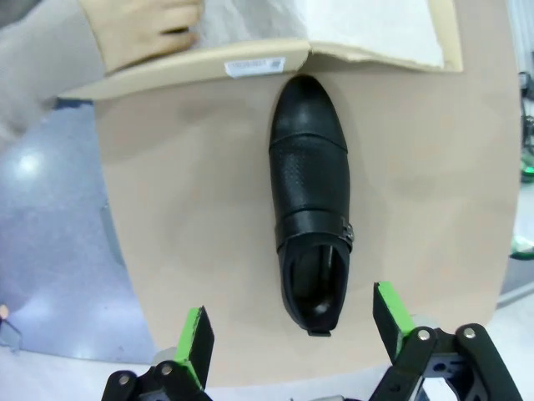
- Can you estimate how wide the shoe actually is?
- 78mm
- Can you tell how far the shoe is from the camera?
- 290mm
